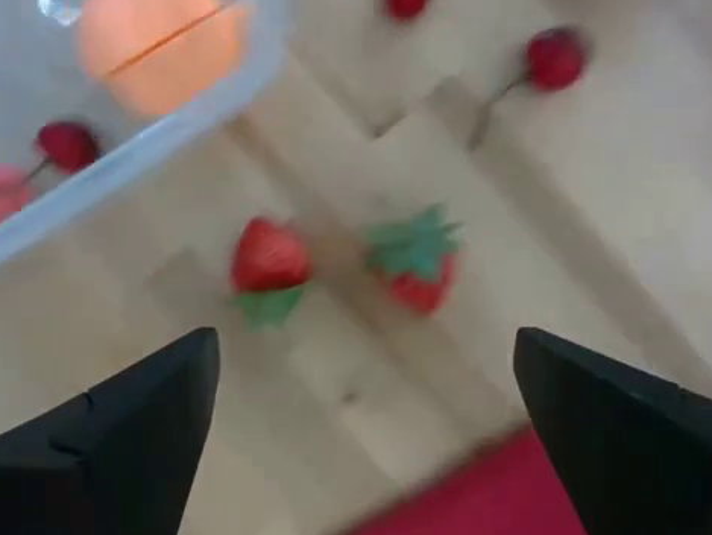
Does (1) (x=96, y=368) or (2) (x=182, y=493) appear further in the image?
(1) (x=96, y=368)

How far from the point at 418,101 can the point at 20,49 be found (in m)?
0.168

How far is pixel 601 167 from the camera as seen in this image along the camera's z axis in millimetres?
204

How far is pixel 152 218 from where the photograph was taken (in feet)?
0.669

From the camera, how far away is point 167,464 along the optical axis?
77 millimetres

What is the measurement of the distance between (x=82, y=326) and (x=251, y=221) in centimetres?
8.8

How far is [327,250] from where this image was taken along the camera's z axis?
205 millimetres

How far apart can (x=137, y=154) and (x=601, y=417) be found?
0.192 meters

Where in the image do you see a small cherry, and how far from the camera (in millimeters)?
(67, 142), 192 millimeters

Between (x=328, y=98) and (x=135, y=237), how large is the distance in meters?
0.099

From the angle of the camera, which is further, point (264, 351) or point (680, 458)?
point (264, 351)

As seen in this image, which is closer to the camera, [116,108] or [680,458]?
[680,458]

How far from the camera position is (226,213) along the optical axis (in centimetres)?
20.4

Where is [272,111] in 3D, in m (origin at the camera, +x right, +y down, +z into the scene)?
(-0.034, -0.064, 0.202)

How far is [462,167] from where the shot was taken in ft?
0.668

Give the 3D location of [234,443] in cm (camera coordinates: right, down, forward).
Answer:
(-5.2, 7.5, 21.0)

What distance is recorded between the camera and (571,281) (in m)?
0.207

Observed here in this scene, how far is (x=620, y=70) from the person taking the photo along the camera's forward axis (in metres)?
0.202
